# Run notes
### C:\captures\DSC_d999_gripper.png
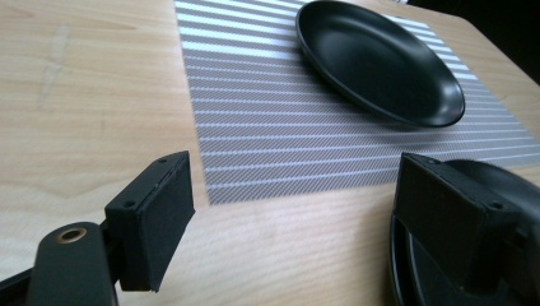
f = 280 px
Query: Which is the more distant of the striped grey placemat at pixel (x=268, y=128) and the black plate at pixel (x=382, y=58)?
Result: the black plate
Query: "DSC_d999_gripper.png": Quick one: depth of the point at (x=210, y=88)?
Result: about 23.0 cm
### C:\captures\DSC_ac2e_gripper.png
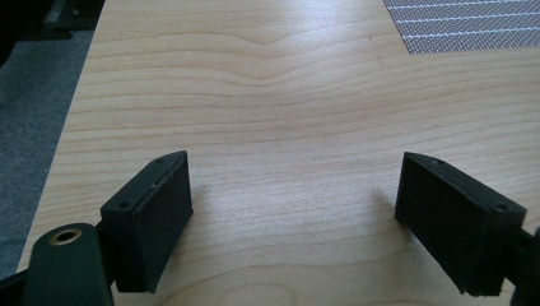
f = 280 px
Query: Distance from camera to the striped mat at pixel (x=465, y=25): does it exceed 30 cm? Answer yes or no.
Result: no
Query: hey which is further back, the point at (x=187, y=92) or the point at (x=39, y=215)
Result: the point at (x=187, y=92)
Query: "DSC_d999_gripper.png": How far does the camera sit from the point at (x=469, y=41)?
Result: about 52.4 cm
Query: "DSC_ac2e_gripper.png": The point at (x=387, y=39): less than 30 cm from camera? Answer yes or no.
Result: yes
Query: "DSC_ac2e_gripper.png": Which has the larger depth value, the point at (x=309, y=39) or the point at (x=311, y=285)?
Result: the point at (x=309, y=39)
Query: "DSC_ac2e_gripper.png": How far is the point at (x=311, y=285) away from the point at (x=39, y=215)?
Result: about 10.4 cm
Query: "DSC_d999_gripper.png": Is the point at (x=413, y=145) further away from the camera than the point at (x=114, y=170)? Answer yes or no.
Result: yes
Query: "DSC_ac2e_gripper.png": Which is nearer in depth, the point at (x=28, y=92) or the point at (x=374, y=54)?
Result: the point at (x=374, y=54)
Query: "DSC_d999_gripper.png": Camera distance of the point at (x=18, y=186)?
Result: about 14.4 cm
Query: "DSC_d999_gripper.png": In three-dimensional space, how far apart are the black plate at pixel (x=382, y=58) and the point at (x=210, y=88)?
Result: about 23.8 cm
